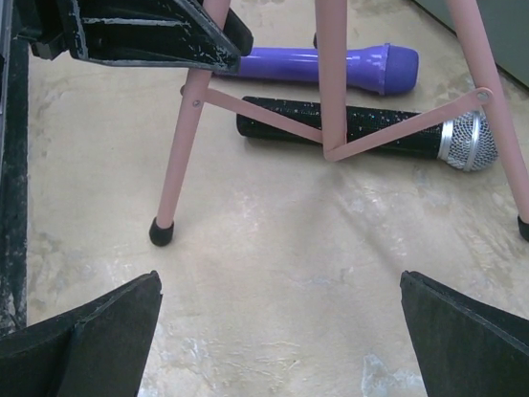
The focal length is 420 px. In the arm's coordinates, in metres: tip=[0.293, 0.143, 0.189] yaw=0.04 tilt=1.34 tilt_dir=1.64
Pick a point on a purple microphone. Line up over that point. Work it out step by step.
Purple microphone: pixel (382, 66)
Where the gripper would land: (308, 375)
Offset right in the picture ≈ 0.085 m
Offset up in the picture ≈ 0.265 m
Picture right, in the arm's axes = (cos(yaw), sin(yaw)) = (cos(0.04), sin(0.04)) = (0.999, 0.040)
Picture up, in the arm's axes = (-sin(yaw), cos(yaw)) = (-0.040, 0.999)
Move = offset right × picture right + offset up × picture up = 0.085 × (0.999, 0.040) + 0.265 × (-0.040, 0.999) = (0.074, 0.268) m
Target = tip + move = (0.293, 0.143) + (0.074, 0.268) = (0.367, 0.411) m
Distance to move = √(0.074² + 0.268²) = 0.278 m
Lined up to begin with (within 0.02 m)? 0.278 ≥ 0.02, so no
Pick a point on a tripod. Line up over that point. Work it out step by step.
Tripod: pixel (486, 98)
Where the gripper would land: (308, 375)
Offset right in the picture ≈ 0.117 m
Offset up in the picture ≈ 0.121 m
Picture right, in the arm's axes = (cos(yaw), sin(yaw)) = (cos(0.04), sin(0.04)) = (0.999, 0.040)
Picture up, in the arm's axes = (-sin(yaw), cos(yaw)) = (-0.040, 0.999)
Move = offset right × picture right + offset up × picture up = 0.117 × (0.999, 0.040) + 0.121 × (-0.040, 0.999) = (0.112, 0.126) m
Target = tip + move = (0.293, 0.143) + (0.112, 0.126) = (0.405, 0.269) m
Distance to move = √(0.112² + 0.126²) = 0.169 m
Lined up to begin with (within 0.02 m)? 0.169 ≥ 0.02, so no
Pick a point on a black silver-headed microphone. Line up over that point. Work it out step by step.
Black silver-headed microphone: pixel (457, 143)
Where the gripper would land: (308, 375)
Offset right in the picture ≈ 0.133 m
Offset up in the picture ≈ 0.164 m
Picture right, in the arm's axes = (cos(yaw), sin(yaw)) = (cos(0.04), sin(0.04)) = (0.999, 0.040)
Picture up, in the arm's axes = (-sin(yaw), cos(yaw)) = (-0.040, 0.999)
Move = offset right × picture right + offset up × picture up = 0.133 × (0.999, 0.040) + 0.164 × (-0.040, 0.999) = (0.126, 0.169) m
Target = tip + move = (0.293, 0.143) + (0.126, 0.169) = (0.419, 0.312) m
Distance to move = √(0.126² + 0.169²) = 0.211 m
Lined up to begin with (within 0.02 m)? 0.211 ≥ 0.02, so no
